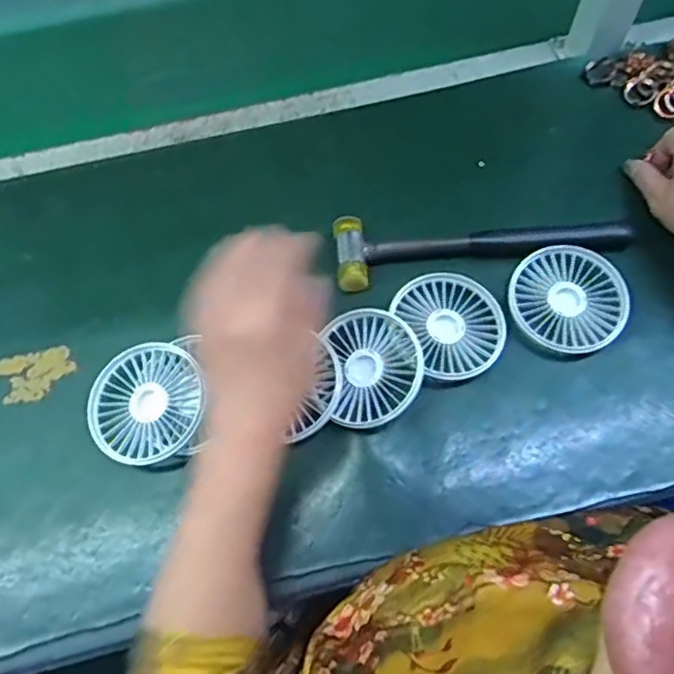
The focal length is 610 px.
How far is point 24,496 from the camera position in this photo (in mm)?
438

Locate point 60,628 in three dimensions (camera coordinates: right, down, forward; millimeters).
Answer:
(-182, 192, 403)

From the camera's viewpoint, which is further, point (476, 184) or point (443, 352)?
point (476, 184)

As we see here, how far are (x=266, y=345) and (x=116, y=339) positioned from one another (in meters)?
0.18

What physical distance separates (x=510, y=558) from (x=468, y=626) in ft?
0.21

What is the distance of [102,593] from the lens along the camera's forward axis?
0.41 metres

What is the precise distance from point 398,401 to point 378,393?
0.055ft

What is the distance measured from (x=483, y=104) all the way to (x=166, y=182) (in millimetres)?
293

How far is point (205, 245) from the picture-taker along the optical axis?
509 mm

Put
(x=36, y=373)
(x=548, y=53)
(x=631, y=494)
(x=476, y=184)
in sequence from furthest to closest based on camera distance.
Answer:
1. (x=548, y=53)
2. (x=476, y=184)
3. (x=36, y=373)
4. (x=631, y=494)

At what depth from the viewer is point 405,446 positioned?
17.77 inches

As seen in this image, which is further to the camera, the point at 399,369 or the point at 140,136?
the point at 140,136

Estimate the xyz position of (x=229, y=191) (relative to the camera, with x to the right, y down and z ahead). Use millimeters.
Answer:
(-91, -123, 519)

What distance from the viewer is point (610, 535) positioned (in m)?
0.33

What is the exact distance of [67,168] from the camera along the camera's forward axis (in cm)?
55.4

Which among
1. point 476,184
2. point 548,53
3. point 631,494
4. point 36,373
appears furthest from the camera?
point 548,53

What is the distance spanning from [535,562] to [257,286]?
8.45 inches

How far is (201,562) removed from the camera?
34.9 cm

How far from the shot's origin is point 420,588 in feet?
1.02

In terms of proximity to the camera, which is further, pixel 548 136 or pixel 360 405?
pixel 548 136

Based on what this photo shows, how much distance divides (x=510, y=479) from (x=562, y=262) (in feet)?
0.59

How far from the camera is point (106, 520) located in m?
0.43

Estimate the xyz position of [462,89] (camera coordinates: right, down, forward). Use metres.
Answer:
(0.118, -0.233, 0.575)
